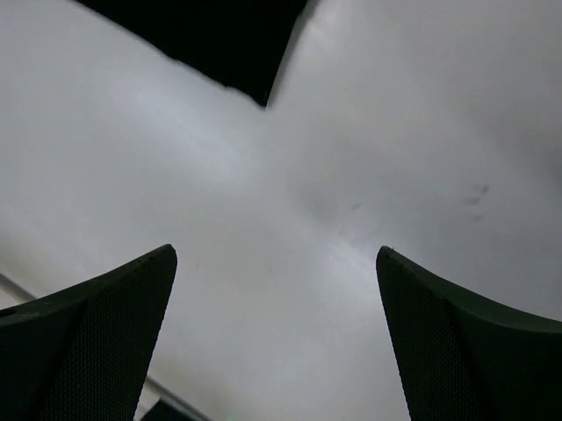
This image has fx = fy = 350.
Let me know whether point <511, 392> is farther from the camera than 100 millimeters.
no

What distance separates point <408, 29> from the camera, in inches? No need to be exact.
8 inches

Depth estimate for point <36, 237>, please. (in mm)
361 millimeters

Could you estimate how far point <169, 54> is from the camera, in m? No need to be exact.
0.25 meters

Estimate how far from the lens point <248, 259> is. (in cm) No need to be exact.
31 centimeters

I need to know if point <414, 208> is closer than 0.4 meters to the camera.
yes

